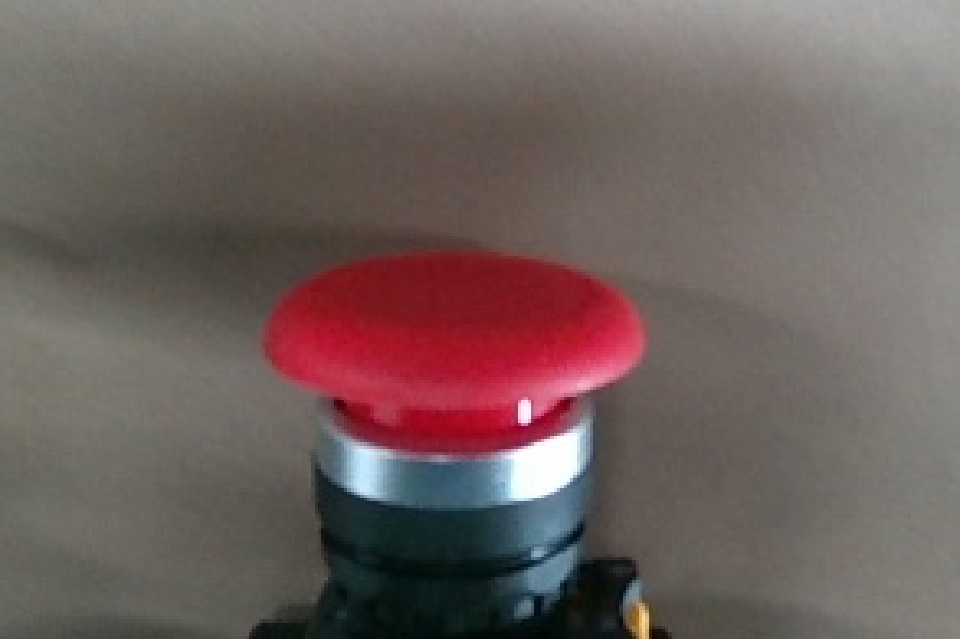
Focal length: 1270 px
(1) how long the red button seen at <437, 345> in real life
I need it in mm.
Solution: Roughly 37 millimetres at its longest.
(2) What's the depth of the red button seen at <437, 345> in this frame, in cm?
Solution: Looks like 12.1 centimetres.
